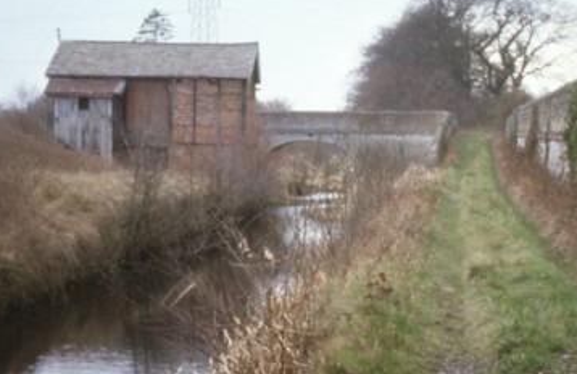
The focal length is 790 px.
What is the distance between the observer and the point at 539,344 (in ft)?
22.0

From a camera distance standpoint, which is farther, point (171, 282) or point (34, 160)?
point (34, 160)

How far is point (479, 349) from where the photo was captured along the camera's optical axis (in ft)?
23.5

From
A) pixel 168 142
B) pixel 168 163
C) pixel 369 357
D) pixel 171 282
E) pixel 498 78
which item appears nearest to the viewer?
pixel 369 357

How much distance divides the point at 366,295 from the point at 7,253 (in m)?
8.43

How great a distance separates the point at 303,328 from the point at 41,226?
10665mm

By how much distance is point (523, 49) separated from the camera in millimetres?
58801

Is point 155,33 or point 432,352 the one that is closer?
point 432,352

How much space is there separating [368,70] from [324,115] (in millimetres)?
23998

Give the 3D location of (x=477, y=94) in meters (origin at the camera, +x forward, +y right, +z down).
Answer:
(58.58, 14.05, -6.87)

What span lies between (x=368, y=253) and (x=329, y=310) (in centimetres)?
328

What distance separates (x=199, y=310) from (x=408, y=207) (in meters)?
8.03

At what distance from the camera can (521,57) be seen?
193ft

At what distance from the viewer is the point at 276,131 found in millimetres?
39799

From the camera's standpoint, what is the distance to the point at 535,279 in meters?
9.35

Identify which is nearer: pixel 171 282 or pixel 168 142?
pixel 171 282

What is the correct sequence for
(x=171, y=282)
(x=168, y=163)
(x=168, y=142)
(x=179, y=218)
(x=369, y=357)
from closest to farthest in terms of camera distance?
(x=369, y=357)
(x=171, y=282)
(x=179, y=218)
(x=168, y=163)
(x=168, y=142)

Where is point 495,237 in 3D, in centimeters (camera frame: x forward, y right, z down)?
(1306, 344, 84)

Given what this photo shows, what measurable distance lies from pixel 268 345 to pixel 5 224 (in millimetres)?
10511

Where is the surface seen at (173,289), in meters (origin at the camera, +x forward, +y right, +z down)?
(14.03, -2.03, 1.80)

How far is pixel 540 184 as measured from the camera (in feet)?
57.2

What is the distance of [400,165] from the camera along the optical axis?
88.1 ft

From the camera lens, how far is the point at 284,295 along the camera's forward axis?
745 cm
